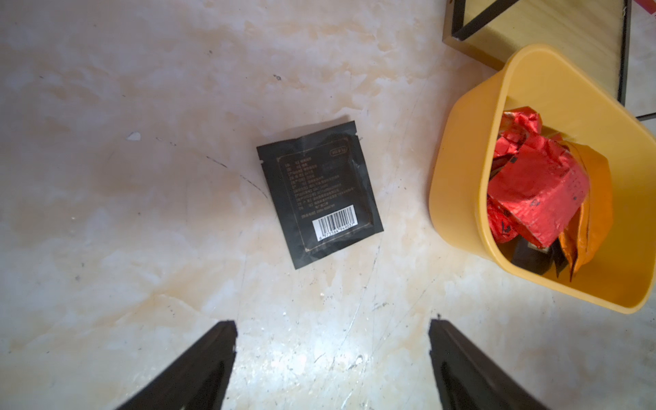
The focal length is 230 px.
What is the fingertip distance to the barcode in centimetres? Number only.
9.2

